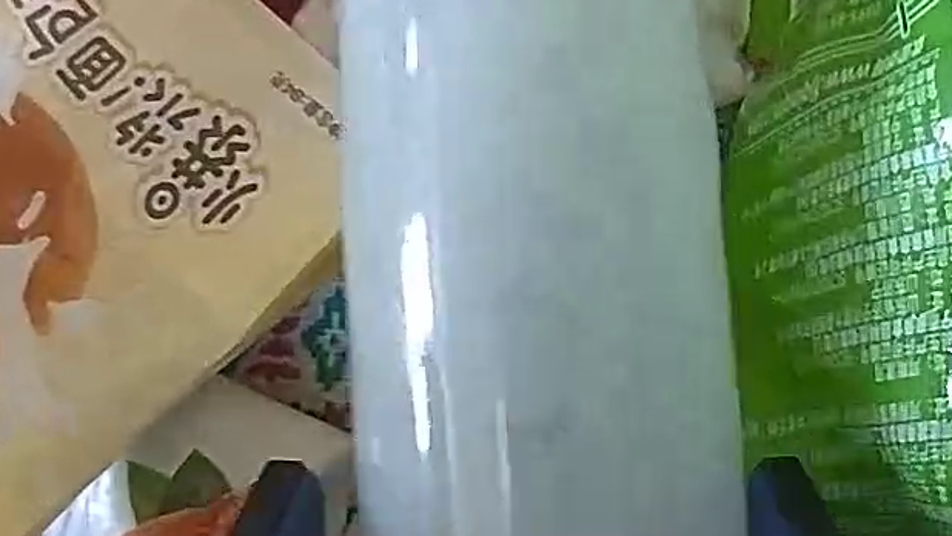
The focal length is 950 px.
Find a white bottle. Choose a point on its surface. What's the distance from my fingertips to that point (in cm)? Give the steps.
Where the fingertips would meet: pixel (543, 501), depth ≈ 12.9 cm
White bottle: pixel (533, 257), depth ≈ 9.6 cm
Forward = object depth - fingertip depth = 9.6 - 12.9 = -3.3 cm
Right of the fingertips ≈ -0.1 cm
Down from the fingertips ≈ -3.5 cm
Distance = √(forward² + right² + down²) = √((-3.3)² + (-0.1)² + (-3.5)²) = 4.8 cm
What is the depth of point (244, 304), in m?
0.12
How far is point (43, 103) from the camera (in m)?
0.13
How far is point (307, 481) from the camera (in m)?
0.11
